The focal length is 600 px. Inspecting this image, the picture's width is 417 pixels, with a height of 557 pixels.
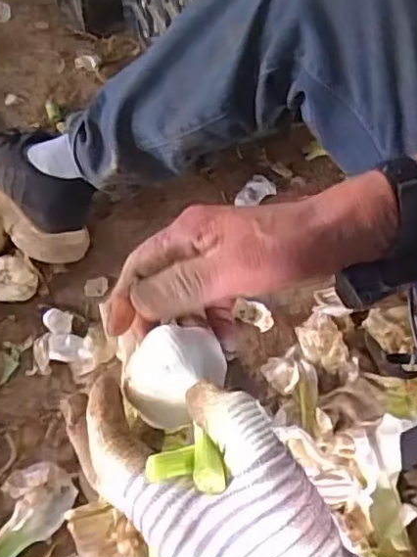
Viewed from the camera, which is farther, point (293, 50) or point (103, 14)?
point (103, 14)

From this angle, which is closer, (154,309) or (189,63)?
(154,309)

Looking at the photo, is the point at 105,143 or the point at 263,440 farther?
the point at 105,143

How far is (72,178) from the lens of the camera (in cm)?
66.8

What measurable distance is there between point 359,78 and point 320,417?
1.084ft

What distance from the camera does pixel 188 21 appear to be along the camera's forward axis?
21.88 inches

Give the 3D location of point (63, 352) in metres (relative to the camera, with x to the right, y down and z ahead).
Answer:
(-0.155, 0.076, 0.655)

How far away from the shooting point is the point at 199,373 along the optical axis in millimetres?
340

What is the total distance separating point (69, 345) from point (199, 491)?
391 millimetres

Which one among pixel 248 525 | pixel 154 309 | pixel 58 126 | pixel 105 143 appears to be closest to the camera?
pixel 248 525

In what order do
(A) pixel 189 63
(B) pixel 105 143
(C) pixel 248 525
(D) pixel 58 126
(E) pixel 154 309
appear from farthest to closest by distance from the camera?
1. (D) pixel 58 126
2. (B) pixel 105 143
3. (A) pixel 189 63
4. (E) pixel 154 309
5. (C) pixel 248 525

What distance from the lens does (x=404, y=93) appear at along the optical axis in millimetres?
468

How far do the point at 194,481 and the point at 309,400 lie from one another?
0.367m

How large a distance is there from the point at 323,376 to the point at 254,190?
0.837 ft

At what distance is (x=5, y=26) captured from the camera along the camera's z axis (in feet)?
2.961

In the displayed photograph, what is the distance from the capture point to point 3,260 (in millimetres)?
675

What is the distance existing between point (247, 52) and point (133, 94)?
0.140m

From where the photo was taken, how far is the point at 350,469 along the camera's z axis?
613 millimetres

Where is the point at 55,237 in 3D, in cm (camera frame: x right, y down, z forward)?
(-17.5, -4.8, 68.6)

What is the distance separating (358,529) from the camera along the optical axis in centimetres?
59.9

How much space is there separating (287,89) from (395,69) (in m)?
0.111

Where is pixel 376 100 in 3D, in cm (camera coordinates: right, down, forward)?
(13.7, -14.6, 47.5)

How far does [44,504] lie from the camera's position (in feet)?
1.982
